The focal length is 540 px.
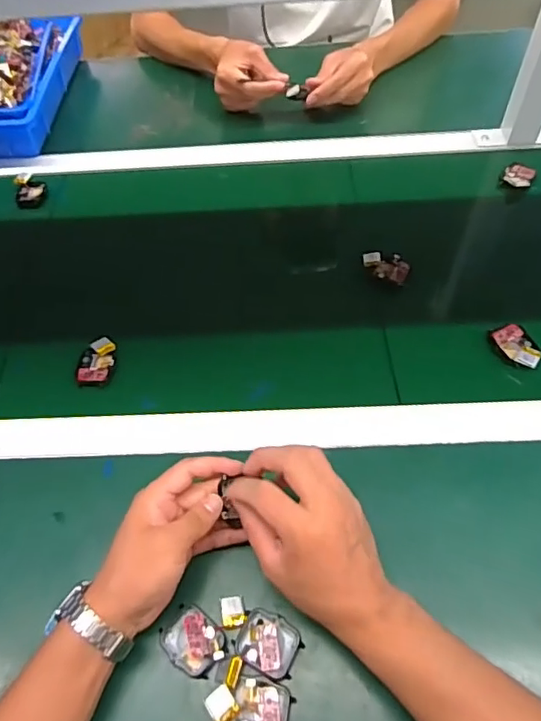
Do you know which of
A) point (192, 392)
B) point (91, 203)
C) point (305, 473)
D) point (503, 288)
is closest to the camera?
point (305, 473)

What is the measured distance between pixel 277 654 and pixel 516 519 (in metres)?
0.23

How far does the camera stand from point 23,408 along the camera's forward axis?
0.54 metres

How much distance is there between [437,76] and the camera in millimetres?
866

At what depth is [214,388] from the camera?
57.5cm

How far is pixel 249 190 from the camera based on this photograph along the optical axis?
0.81 meters

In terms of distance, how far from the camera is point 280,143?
817 millimetres

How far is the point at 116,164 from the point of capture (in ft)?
2.42

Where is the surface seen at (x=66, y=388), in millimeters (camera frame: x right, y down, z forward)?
(-207, 28, 543)

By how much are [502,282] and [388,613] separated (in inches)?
26.84

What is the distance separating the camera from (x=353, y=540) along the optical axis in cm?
37.0

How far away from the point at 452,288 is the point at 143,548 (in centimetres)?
75.6

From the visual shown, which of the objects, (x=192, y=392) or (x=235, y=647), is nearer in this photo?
(x=235, y=647)

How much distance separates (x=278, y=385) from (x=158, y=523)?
217mm

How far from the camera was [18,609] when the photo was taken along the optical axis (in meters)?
0.43

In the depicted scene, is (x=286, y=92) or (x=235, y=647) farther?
(x=286, y=92)

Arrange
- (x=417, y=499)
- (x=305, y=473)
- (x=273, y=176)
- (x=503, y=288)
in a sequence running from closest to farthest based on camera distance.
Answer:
(x=305, y=473)
(x=417, y=499)
(x=273, y=176)
(x=503, y=288)

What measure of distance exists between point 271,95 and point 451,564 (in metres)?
0.64

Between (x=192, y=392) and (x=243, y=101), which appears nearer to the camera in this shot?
(x=192, y=392)

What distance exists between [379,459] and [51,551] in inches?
11.64

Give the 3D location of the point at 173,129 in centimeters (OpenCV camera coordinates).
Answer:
(-14.6, -34.7, 79.9)

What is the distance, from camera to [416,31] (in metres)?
0.82

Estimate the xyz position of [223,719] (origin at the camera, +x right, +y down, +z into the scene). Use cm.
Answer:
(-3.2, 24.6, 37.9)
